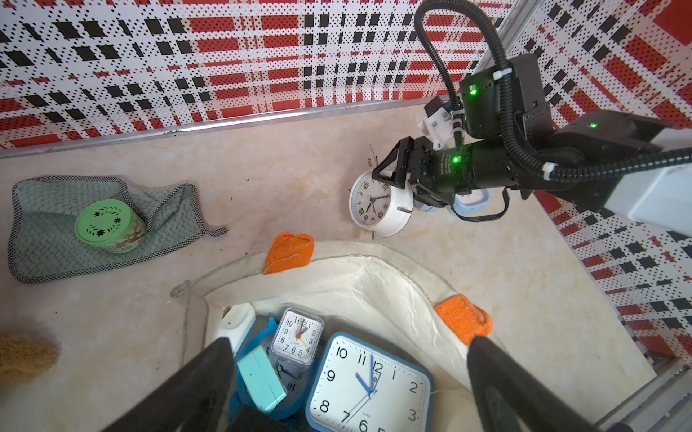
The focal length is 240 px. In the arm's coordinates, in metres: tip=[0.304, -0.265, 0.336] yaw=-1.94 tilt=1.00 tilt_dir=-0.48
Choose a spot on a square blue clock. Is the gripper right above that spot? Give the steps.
Square blue clock: at (369, 388)
Spot straight below the gripper: (316, 359)
Offset right in the image ~ 0.065 m
Offset up in the image ~ -0.030 m
Image right, in the arm's axes = (cos(yaw), sin(yaw)) = (cos(-1.94), sin(-1.94)) = (-0.361, -0.933)
Image up, in the arm's axes = (-sin(yaw), cos(yaw)) = (0.933, -0.361)
Move = offset right * image right + offset up * image up = 0.065 * (-0.361, -0.933) + (-0.030) * (0.933, -0.361) = (-0.051, -0.050) m
New position = tip + move = (0.304, -0.265) + (-0.051, -0.050) = (0.253, -0.315) m
Length of the move = sqrt((-0.051)**2 + (-0.050)**2) = 0.071 m
Lined up (within 0.02 m)? 0.071 >= 0.02, so no
